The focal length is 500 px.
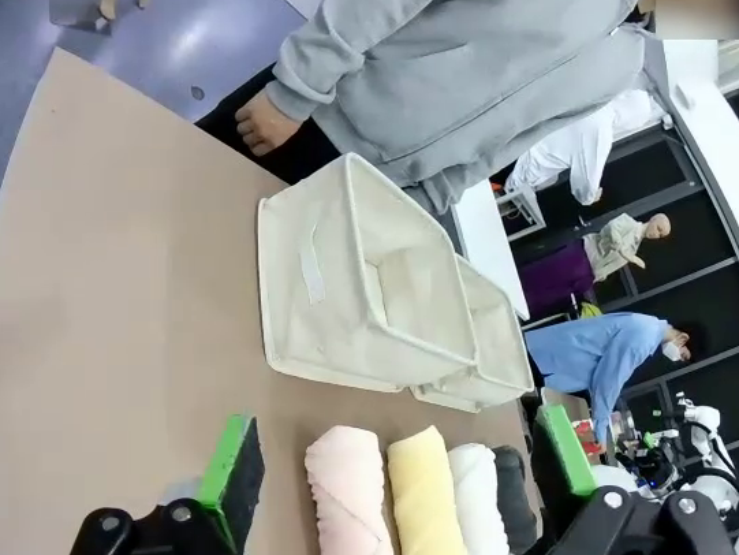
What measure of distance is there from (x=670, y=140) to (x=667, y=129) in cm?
12.3

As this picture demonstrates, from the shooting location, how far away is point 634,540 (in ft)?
0.27

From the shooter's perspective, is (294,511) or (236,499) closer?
(236,499)

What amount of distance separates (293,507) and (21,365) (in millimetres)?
294

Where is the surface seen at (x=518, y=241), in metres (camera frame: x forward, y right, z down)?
(4.880, 1.512, -0.372)

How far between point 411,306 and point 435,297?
0.04 meters

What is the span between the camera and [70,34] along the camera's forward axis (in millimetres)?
1328

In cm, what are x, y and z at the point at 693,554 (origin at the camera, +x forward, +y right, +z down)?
(6.9, 6.1, 5.3)

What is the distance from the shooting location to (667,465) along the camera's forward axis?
0.99 m

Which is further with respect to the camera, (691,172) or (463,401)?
(691,172)

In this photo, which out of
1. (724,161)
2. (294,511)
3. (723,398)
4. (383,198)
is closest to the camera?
(294,511)

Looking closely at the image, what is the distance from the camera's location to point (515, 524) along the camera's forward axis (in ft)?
2.60

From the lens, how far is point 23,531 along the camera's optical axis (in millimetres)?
234

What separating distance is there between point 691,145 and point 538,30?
4.65 m

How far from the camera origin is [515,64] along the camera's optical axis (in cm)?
66.6

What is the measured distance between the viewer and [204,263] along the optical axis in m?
0.48

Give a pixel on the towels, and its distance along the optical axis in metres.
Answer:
(351, 503), 0.451 metres

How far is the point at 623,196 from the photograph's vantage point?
447.2cm
